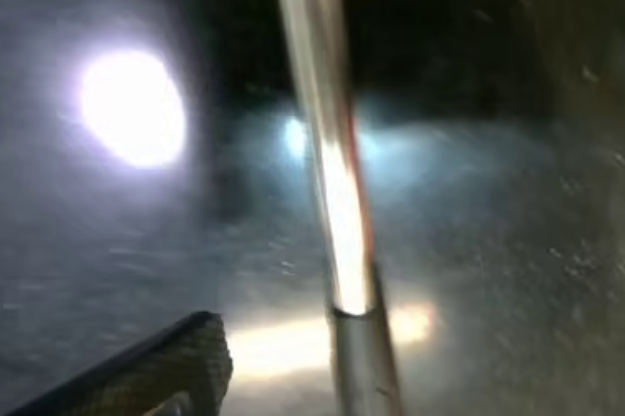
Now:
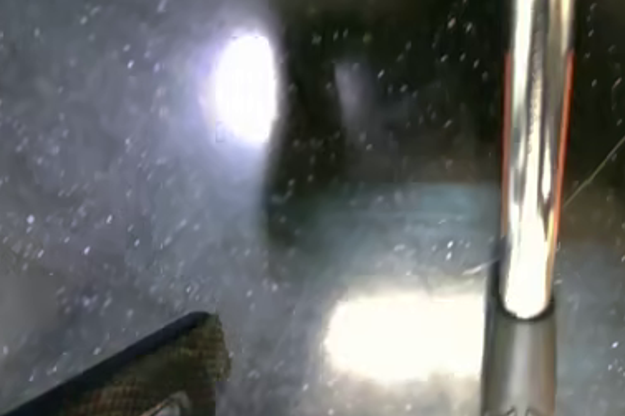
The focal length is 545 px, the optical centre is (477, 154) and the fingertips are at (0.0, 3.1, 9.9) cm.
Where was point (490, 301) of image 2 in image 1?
[328, 306]
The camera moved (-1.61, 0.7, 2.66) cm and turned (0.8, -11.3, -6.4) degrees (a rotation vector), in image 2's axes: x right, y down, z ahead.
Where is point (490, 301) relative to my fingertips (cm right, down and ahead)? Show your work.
Same point in image 1: (328, 306)
Lens distortion: small
With the camera's turn undone = (328, 306) rotated by (-0.8, 11.3, 6.4) degrees = (423, 297)
Shift in x = 423 - 490 = -67 px
Pixels from centre = 423 - 477 = -54 px
Depth = (focal length × move right - pixels from centre × move ahead) / shift = (545 × (-1.61) - (-54) × 2.66) / (-67) = (-877.45 - (-143.64)) / (-67) = -733.81 / (-67) = 11.0 cm
Right of the camera = (x - centre x) × depth / focal length = (490 - 477) × 11.0 / 545 = 0.3 cm
Down from the camera = (y - centre y) × depth / focal length = (301 - 154) × 11.0 / 545 = 3.0 cm
From the fingertips = (right, down, depth) - fingertips = (0.3, 3.0, 11.0) - (0.0, 3.1, 9.9) = (0.3, -0.1, 1.1) cm
If I closed now, would that point be between the fingertips? maybe
